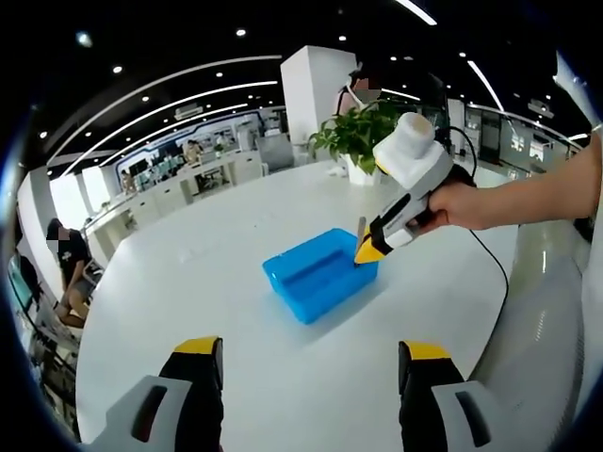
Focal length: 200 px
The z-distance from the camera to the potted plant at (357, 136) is 58.3 centimetres.
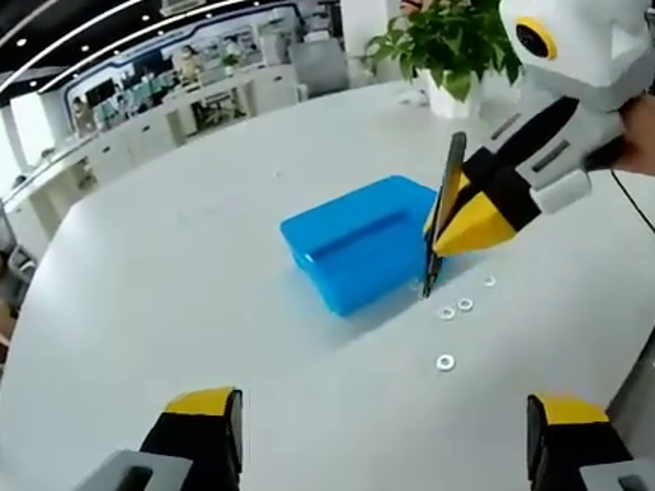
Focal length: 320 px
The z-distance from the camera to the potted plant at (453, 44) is 49.1 centimetres.
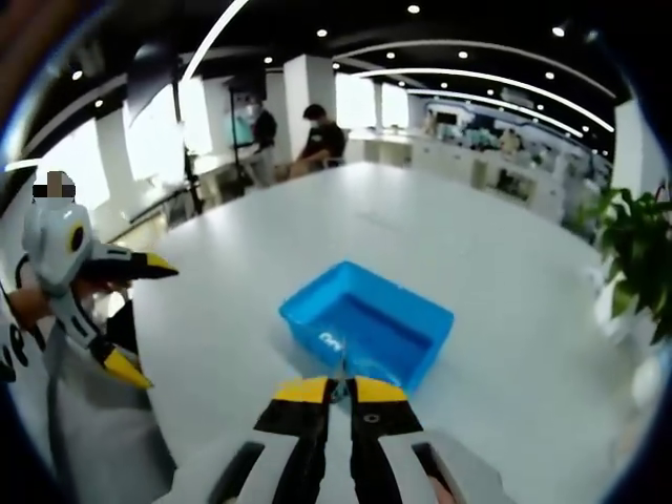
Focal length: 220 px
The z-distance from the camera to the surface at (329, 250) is 43.3 centimetres.
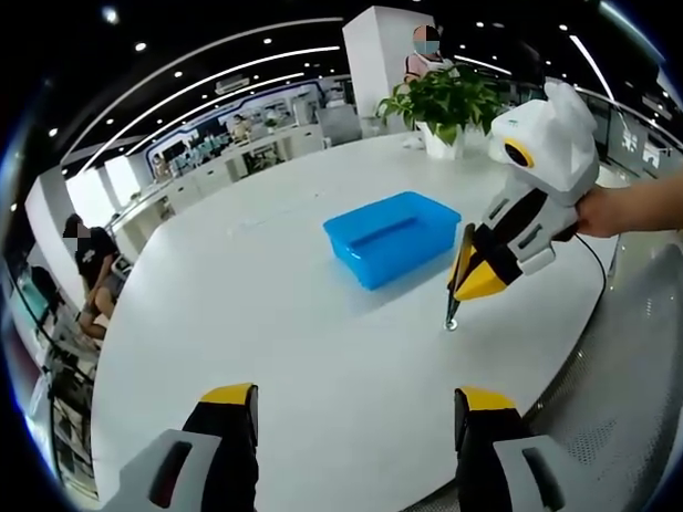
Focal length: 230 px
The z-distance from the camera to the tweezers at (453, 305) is 20.2 centimetres.
